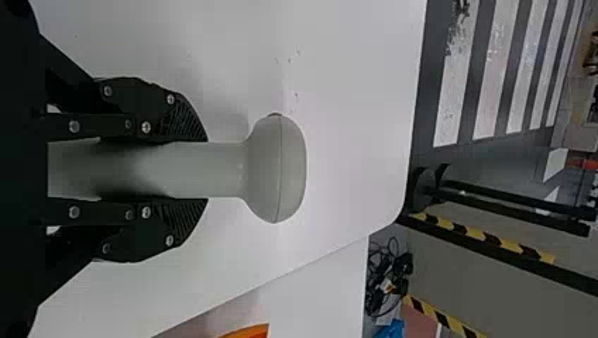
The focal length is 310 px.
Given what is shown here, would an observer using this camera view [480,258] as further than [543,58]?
No

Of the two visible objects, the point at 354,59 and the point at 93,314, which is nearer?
the point at 93,314

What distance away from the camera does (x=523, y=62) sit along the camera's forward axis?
10.286ft

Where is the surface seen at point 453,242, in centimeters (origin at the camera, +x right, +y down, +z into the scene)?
(58.6, 29.5, 119.3)

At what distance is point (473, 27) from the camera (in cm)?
217.6

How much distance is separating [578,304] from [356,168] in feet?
6.28

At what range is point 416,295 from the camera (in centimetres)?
216.5

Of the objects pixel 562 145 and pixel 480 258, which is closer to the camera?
pixel 480 258

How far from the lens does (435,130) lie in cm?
211.4

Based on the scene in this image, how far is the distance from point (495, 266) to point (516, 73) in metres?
2.21

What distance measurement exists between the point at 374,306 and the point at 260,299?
1.84 metres

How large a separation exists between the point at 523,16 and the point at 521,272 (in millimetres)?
2460

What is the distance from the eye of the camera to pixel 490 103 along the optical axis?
2.73m

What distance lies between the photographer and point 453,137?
2338 millimetres

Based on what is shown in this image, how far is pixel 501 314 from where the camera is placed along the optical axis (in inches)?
70.24

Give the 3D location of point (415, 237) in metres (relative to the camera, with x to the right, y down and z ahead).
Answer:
(0.795, 0.497, 2.178)

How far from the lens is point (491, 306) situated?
1825mm
